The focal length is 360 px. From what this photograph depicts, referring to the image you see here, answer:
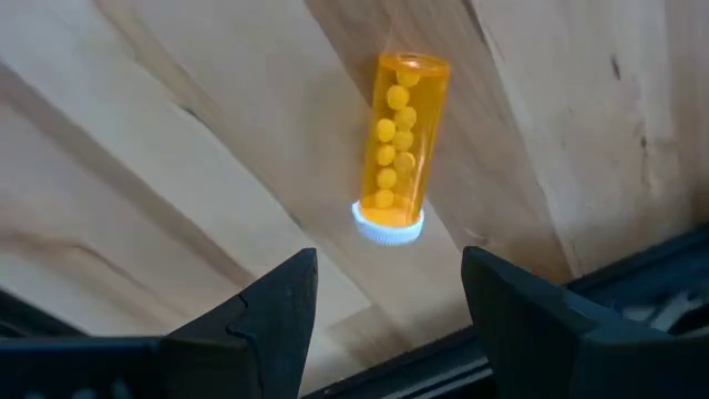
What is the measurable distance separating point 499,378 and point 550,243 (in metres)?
0.115

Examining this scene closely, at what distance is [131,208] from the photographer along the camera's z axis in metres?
0.146

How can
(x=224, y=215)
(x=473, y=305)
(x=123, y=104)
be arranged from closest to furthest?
(x=473, y=305)
(x=123, y=104)
(x=224, y=215)

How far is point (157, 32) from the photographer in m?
0.111

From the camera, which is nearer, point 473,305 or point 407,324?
point 473,305

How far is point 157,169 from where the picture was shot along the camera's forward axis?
0.137 meters

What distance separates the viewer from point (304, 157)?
141 mm

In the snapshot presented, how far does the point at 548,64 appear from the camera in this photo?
128 mm

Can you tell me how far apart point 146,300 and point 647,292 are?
25.6cm

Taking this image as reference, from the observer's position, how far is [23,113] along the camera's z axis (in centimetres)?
12.1

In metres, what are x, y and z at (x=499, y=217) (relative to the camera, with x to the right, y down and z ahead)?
(0.064, 0.008, 0.167)

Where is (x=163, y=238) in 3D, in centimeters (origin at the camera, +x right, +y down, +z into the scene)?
(-8.7, 1.7, 15.6)

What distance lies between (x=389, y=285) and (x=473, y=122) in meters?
0.093

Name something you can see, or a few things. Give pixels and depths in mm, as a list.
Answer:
- orange bottle [396, 149]: 132 mm

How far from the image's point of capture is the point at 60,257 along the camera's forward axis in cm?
15.7

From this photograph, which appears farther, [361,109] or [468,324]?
[468,324]

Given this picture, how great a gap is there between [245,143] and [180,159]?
0.085ft

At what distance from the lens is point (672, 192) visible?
168 mm
